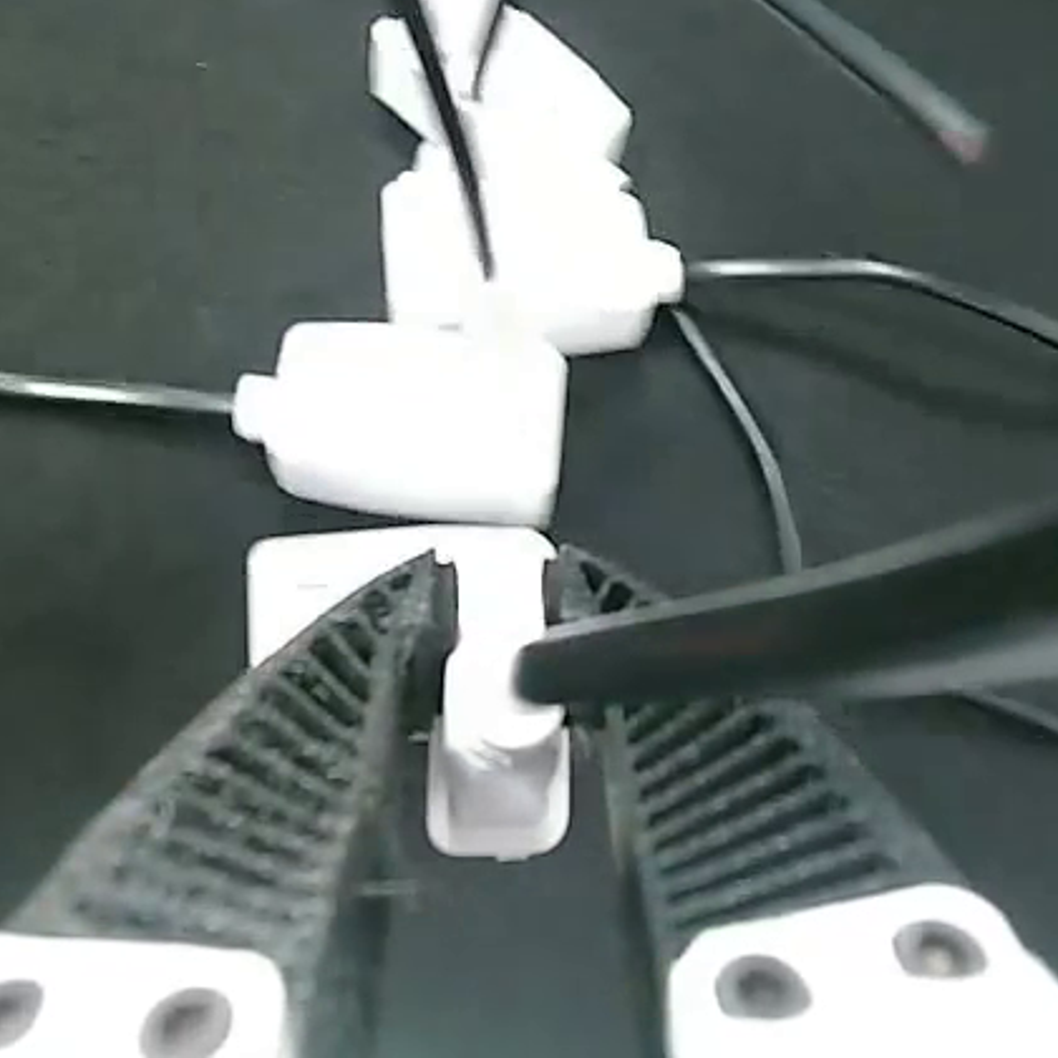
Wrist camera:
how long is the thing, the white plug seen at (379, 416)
Along its longest axis, the white plug seen at (379, 416) measures 2.3 inches.

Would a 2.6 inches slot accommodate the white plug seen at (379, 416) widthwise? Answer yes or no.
Yes

